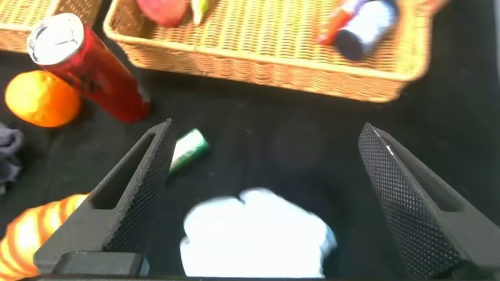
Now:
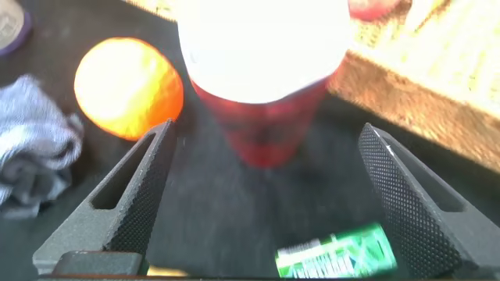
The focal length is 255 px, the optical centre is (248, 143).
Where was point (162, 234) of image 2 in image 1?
[85, 177]
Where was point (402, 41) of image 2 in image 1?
[197, 33]
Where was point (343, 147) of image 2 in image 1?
[176, 97]
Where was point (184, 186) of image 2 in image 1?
[93, 147]
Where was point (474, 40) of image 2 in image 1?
[233, 22]
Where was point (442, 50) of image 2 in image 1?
[218, 31]
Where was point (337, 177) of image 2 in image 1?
[176, 114]
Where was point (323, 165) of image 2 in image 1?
[167, 110]
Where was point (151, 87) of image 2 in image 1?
[50, 91]
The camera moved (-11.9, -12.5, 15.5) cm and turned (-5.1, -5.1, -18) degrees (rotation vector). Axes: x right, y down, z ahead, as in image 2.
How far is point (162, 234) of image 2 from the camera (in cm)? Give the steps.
Same point in image 1: (85, 177)
Lens distortion: small
Without the rotation = (85, 177) rotated by (5.1, 5.1, 18) degrees = (116, 107)
Disparity in y = 107 - 234 = -127 px
Pixels from centre = 107 - 143 = -36 px
Depth = (focal length * move down - pixels from centre * move ahead) / disparity = (255 * (-12.5) - (-36) * 15.5) / (-127) = (-3187.5 - (-558)) / (-127) = -2629.5 / (-127) = 20.7 cm
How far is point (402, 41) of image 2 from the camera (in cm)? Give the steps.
Same point in image 1: (197, 33)
Lens distortion: small
Without the rotation = (197, 33) rotated by (5.1, 5.1, 18) degrees = (259, -1)
Disparity in x = 259 - 402 = -143 px
Pixels from centre = 259 - 248 = 11 px
Depth = (focal length * move right - pixels from centre * move ahead) / disparity = (255 * (-11.9) - 11 * 15.5) / (-143) = (-3034.5 - 170.5) / (-143) = -3205 / (-143) = 22.4 cm
